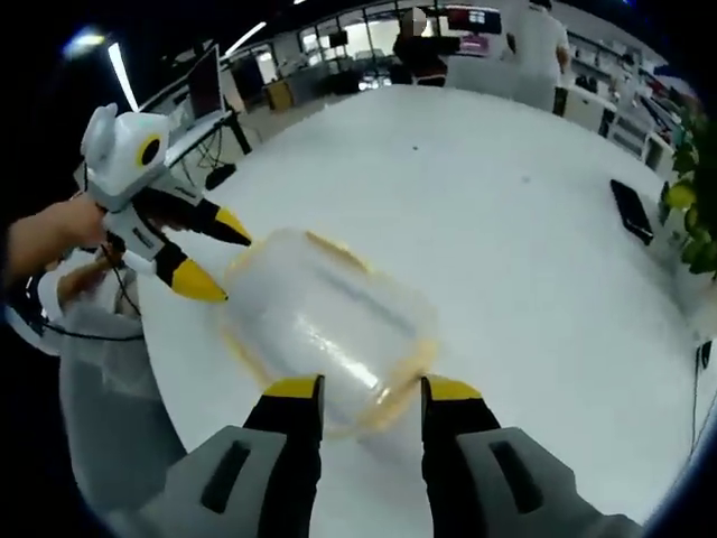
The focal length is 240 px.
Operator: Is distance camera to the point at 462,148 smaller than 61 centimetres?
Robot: yes
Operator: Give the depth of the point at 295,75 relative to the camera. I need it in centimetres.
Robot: 334.8 centimetres
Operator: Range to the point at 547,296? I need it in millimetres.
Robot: 192 millimetres
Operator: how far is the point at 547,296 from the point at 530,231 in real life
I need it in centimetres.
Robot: 9.1 centimetres
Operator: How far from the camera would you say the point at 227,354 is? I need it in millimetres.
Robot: 224 millimetres
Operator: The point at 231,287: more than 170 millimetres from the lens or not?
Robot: yes
